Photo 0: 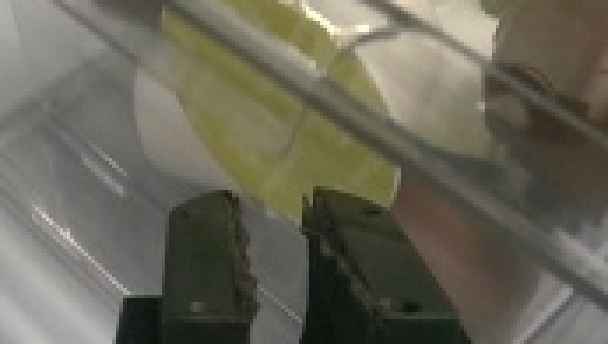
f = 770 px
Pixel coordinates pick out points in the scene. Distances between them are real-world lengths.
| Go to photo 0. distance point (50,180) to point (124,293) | 4.2 cm. |
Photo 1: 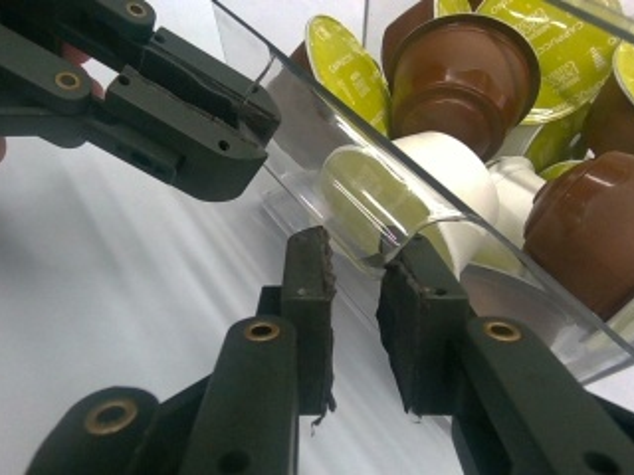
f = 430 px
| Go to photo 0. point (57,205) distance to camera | 20.2 cm. |
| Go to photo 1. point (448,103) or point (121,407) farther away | Point (448,103). |
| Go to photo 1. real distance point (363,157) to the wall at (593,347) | 5.6 cm. |
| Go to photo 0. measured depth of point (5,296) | 18.4 cm. |
